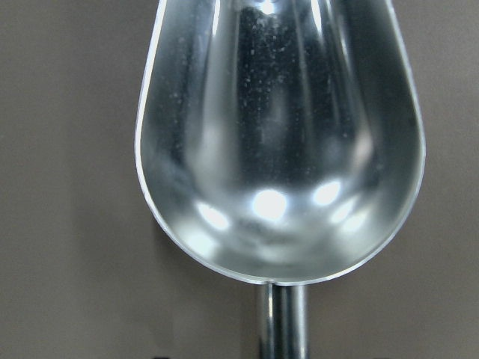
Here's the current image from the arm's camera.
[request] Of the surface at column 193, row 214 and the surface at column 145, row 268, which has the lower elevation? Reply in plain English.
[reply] The surface at column 145, row 268 is lower.
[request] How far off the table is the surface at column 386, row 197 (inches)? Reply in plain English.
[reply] It's 1 inch up.
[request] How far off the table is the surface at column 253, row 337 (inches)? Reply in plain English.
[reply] Its height is 0 inches.
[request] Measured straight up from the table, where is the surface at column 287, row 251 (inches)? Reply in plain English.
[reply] Its height is 1 inch.
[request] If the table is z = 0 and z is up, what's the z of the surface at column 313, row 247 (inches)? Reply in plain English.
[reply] Its height is 1 inch.
